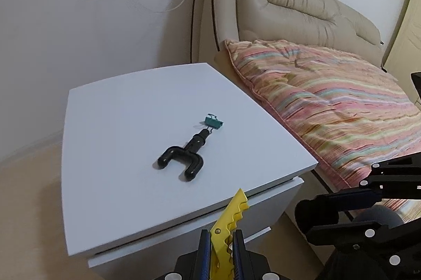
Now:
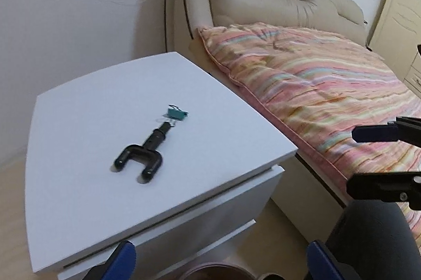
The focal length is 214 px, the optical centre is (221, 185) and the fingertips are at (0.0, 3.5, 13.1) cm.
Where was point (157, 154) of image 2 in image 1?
[198, 156]
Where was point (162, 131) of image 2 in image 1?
[202, 137]
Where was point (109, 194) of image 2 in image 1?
[151, 189]
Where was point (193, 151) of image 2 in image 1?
[229, 158]
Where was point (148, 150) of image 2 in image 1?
[190, 152]
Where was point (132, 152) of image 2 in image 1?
[175, 153]
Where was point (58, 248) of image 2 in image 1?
[97, 235]
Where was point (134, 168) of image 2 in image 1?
[176, 168]
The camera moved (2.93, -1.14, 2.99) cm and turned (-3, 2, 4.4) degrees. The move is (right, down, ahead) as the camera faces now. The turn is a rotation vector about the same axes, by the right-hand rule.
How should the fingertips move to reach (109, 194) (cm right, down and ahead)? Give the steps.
In image 1: (151, 189)
Lens distortion: too large to triangulate
Depth by eye ≈ 19.8 cm
Right of the camera ≈ -11.5 cm
Down from the camera ≈ 0.9 cm
Offset = (right, down, depth) − fingertips = (-11.5, 0.9, 19.8) − (0.0, 3.5, 13.1) = (-11.5, -2.6, 6.7) cm
Is that point where the fingertips would close? no
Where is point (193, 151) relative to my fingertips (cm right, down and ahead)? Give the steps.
In image 1: (229, 158)
Lens distortion: small
Without the rotation = (229, 158) rotated by (3, -2, -4.4) degrees = (219, 146)
Shift in x = 219 − 193 = 26 px
Pixels from centre = 219 − 221 = -2 px
Depth = (focal length × move right − pixels from centre × move ahead) ÷ shift = (214 × 2.93 − (-2) × 2.99) ÷ 26 = (627.02 − (-5.98)) ÷ 26 = 633 ÷ 26 = 24.3 cm
Right of the camera = (x − centre x) × depth ÷ focal length = (193 − 221) × 24.3 ÷ 214 = -3.2 cm
Down from the camera = (y − centre y) × depth ÷ focal length = (151 − 185) × 24.3 ÷ 214 = -3.9 cm
Offset = (right, down, depth) − fingertips = (-3.2, -3.9, 24.3) − (0.0, 3.5, 13.1) = (-3.2, -7.4, 11.2) cm
Is that point where the fingertips would close? no
